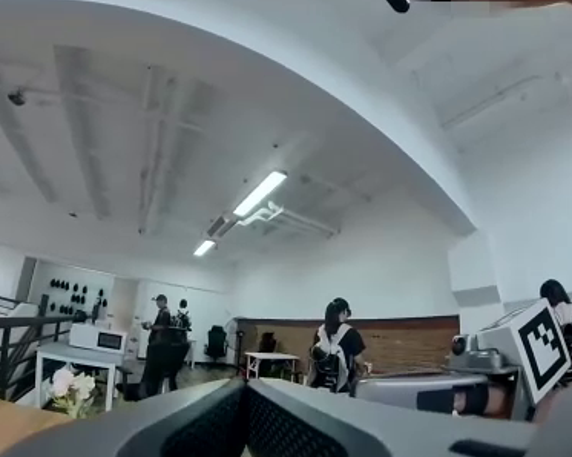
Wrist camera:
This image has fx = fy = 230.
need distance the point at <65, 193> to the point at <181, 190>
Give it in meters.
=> 2.99 metres
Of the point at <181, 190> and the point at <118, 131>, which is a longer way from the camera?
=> The point at <181, 190>
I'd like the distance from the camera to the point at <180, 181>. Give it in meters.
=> 3.59 metres
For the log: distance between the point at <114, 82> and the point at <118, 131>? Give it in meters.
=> 0.83 metres
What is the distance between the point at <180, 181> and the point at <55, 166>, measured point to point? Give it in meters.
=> 2.50 metres
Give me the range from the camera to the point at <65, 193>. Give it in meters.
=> 3.76 metres
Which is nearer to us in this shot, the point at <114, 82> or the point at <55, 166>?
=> The point at <114, 82>
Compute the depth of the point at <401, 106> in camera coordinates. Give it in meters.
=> 1.49 metres
